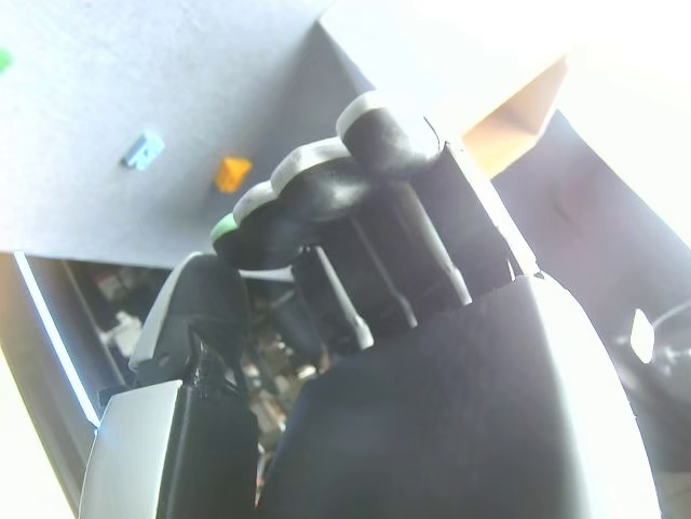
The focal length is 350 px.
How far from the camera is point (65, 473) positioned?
1.467 ft

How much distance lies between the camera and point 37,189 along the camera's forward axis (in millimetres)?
280

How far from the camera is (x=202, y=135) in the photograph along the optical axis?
334mm

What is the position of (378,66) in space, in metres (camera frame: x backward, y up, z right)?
(-0.305, 0.180, 0.008)

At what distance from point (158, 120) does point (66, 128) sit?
0.06m

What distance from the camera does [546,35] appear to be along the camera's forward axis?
0.891 ft

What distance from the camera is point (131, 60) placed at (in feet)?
0.81

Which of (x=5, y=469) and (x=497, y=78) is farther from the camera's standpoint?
(x=5, y=469)

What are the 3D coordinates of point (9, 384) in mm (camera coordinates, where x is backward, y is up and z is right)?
(-469, -147, -490)

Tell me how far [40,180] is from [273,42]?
0.22 meters

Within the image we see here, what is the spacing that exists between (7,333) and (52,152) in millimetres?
416

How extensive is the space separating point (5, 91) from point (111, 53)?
0.07m

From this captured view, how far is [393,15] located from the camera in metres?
0.31

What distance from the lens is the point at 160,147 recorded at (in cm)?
31.8

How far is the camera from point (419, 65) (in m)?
0.29

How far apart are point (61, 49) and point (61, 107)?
0.139 feet

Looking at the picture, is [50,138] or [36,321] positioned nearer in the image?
[50,138]

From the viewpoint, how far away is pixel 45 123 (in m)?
0.24

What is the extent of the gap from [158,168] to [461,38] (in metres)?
0.29

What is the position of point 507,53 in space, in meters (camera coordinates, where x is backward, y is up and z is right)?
(-0.277, 0.174, 0.108)

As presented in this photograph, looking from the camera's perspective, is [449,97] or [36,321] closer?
[449,97]
